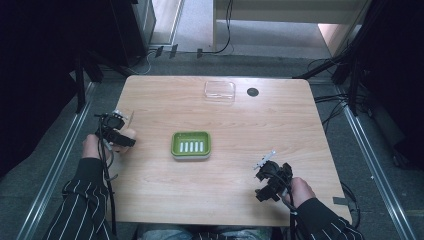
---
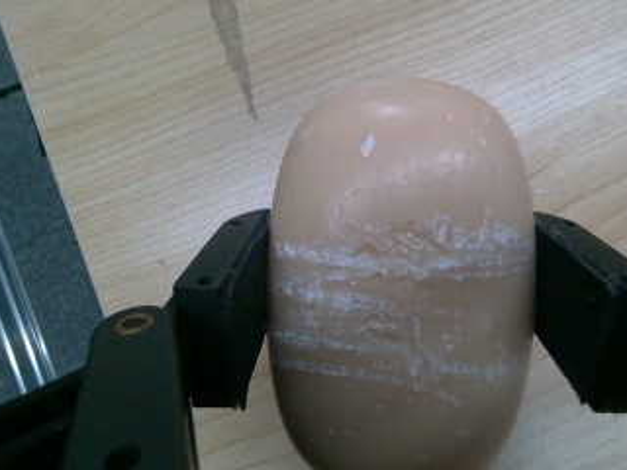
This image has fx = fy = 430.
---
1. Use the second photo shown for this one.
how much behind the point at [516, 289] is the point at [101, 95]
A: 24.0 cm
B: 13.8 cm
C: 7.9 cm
C
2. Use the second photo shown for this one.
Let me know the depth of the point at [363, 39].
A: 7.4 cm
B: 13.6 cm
B
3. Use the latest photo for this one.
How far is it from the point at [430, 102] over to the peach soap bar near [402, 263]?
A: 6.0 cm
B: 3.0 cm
B
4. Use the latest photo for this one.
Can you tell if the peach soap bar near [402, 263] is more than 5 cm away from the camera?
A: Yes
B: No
A
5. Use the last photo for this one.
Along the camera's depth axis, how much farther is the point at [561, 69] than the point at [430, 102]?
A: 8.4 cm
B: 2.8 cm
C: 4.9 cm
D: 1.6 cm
C
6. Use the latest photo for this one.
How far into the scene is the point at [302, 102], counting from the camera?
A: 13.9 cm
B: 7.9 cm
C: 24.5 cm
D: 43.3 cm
A
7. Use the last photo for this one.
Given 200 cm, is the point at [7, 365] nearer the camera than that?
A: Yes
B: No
A
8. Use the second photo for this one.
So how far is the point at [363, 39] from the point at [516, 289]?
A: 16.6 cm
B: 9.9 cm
B
